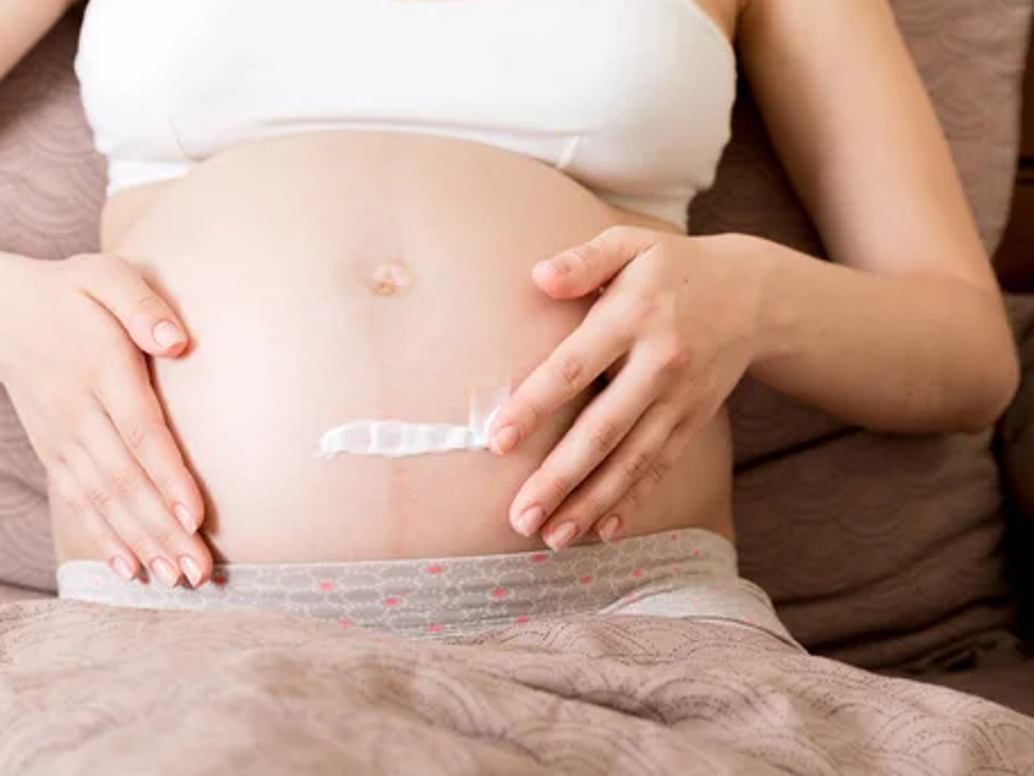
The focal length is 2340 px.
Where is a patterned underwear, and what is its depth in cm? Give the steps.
Position in the image: (471, 589)
Edge pixels: (64, 596), (756, 589)
Span in pixels = √((756 - 64)² + (596 - 589)²) = 692 px
True span ≈ 35.9 cm
Depth = focal length × true span / span in pixels = 2340 × 35.9 / 692 = 121.4 cm
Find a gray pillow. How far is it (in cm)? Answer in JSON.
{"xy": [842, 483], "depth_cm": 145.5}
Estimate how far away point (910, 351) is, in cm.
133.9
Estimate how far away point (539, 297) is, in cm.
124.0
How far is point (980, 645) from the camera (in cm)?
145.5
